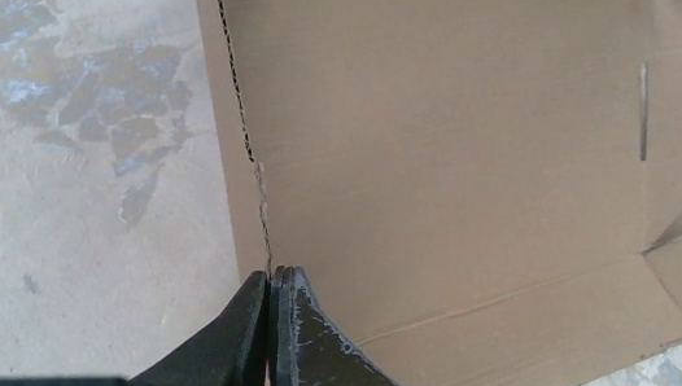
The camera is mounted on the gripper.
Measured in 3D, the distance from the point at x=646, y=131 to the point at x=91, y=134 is 333 millimeters.
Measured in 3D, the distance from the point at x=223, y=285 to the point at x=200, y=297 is 13 millimeters.
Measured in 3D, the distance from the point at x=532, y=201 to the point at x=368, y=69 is 121 millimeters.
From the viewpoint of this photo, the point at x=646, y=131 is 358 millimeters away.
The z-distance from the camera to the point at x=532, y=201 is 320 millimeters.
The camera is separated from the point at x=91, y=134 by 293 millimeters.
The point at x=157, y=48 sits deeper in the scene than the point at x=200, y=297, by 50 millimeters.
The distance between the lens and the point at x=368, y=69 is 283 millimeters.
